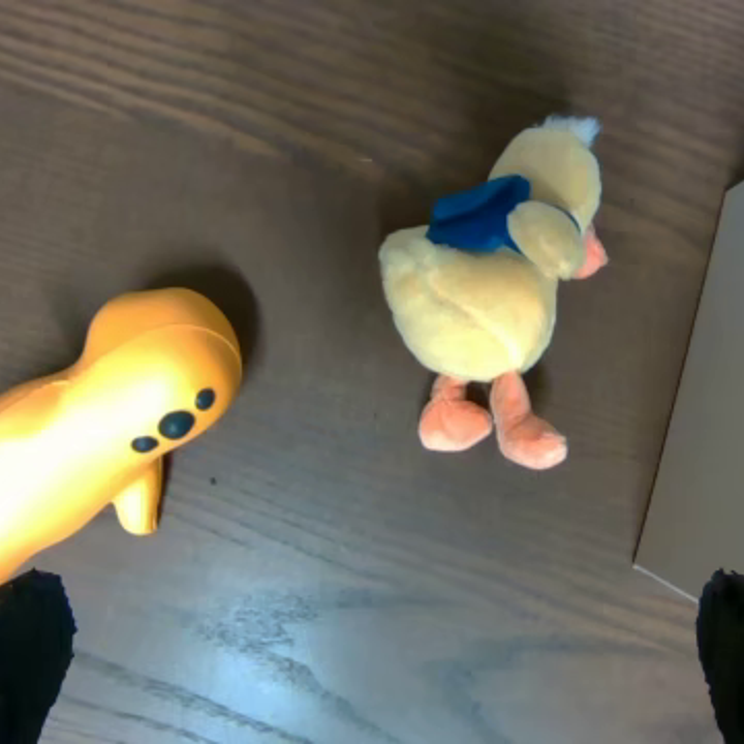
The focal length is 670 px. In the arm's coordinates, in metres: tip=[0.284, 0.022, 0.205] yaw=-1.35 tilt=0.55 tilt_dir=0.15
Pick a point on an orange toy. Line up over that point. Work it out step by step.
Orange toy: at (52, 453)
Where the gripper would land: (356, 487)
Offset right in the picture ≈ -0.112 m
Offset up in the picture ≈ 0.017 m
Picture right, in the arm's axes = (cos(yaw), sin(yaw)) = (cos(-1.35), sin(-1.35)) = (0.219, -0.976)
Picture up, in the arm's axes = (-sin(yaw), cos(yaw)) = (0.976, 0.219)
Move = offset right × picture right + offset up × picture up = -0.112 × (0.219, -0.976) + 0.017 × (0.976, 0.219) = (-0.008, 0.113) m
Goal = tip + move = (0.284, 0.022) + (-0.008, 0.113) = (0.276, 0.135) m
Length of the move = √((-0.008)² + 0.113²) = 0.113 m
Already lined up (within 0.02 m)? 0.113 ≥ 0.02, so no
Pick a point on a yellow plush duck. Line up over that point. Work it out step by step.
Yellow plush duck: at (476, 267)
Where the gripper would land: (356, 487)
Offset right in the picture ≈ 0.045 m
Offset up in the picture ≈ 0.088 m
Picture right, in the arm's axes = (cos(yaw), sin(yaw)) = (cos(-1.35), sin(-1.35)) = (0.219, -0.976)
Picture up, in the arm's axes = (-sin(yaw), cos(yaw)) = (0.976, 0.219)
Move = offset right × picture right + offset up × picture up = 0.045 × (0.219, -0.976) + 0.088 × (0.976, 0.219) = (0.096, -0.025) m
Goal = tip + move = (0.284, 0.022) + (0.096, -0.025) = (0.380, -0.003) m
Length of the move = √(0.096² + (-0.025)²) = 0.099 m
Already lined up (within 0.02 m)? 0.099 ≥ 0.02, so no
